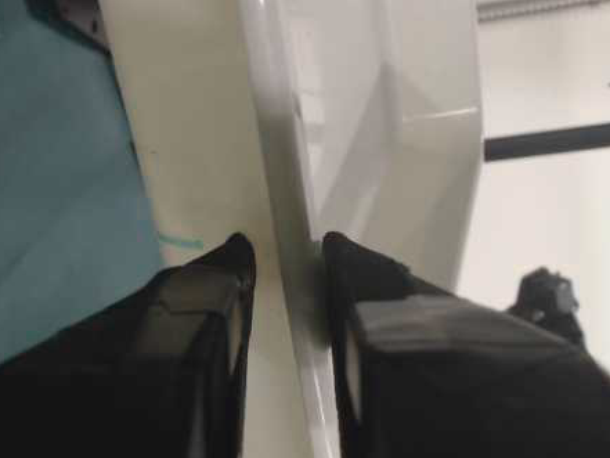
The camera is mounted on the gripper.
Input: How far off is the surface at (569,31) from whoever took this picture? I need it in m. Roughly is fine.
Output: 1.16 meters.
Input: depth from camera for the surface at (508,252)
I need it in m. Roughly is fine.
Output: 1.39 meters.
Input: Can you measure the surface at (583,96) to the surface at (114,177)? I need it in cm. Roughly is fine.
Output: 69 centimeters.
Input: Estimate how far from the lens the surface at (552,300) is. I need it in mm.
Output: 864 millimeters.
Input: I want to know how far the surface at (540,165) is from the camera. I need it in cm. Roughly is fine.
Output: 131 centimeters.
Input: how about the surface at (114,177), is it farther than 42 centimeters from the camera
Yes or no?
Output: Yes.
